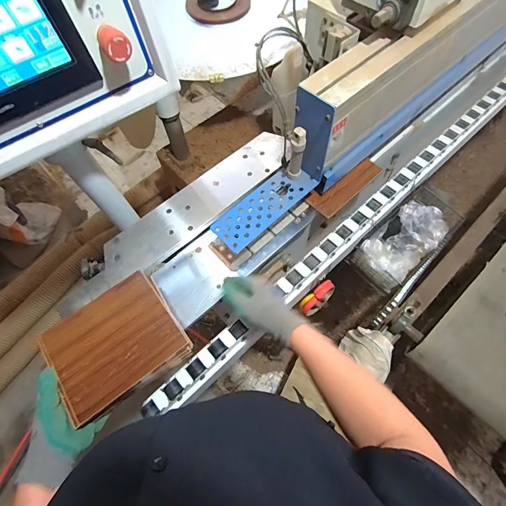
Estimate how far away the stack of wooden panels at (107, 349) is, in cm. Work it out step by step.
Edge pixels: (59, 393), (174, 317)
Actual size ≈ 22.1 cm
Size in pixels = √((174 - 59)² + (393 - 317)²) = 138 px
Focal length ≈ 310 px
Depth = focal length × actual size / size in pixels = 310 × 22.1 / 138 = 49.6 cm
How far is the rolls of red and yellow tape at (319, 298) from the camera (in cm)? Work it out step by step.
Edge pixels: (301, 313), (333, 284)
Actual size ≈ 10.4 cm
Size in pixels = √((333 - 301)² + (313 - 284)²) = 43 px
Depth = focal length × actual size / size in pixels = 310 × 10.4 / 43 = 75.0 cm
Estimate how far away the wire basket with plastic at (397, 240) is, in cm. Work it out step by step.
Edge pixels: (368, 281), (448, 206)
Actual size ≈ 27.1 cm
Size in pixels = √((448 - 368)² + (281 - 206)²) = 110 px
Depth = focal length × actual size / size in pixels = 310 × 27.1 / 110 = 76.4 cm
